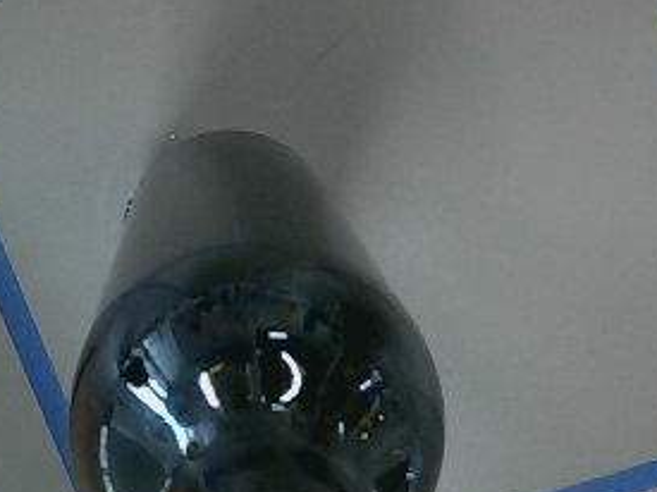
- What distance is point (421,144) from the camera at?
- Point (421,144) sits about 370 mm away.
- What's the distance from my viewpoint to point (536,249)?
- Roughly 380 mm from the viewpoint.
- Who's farther from the camera here, point (103,266) or point (180,263)?
- Point (103,266), I'd say.
- Report the depth value at point (254,108).
- Around 365 mm.
- Find the distance between point (404,271) and the camera.
- Estimated at 379 mm.
- Estimate the distance from the camera to point (639,366).
- The depth is 391 mm.
- Say how far point (536,249) is from point (421,144).
- Straight line: 53 mm.
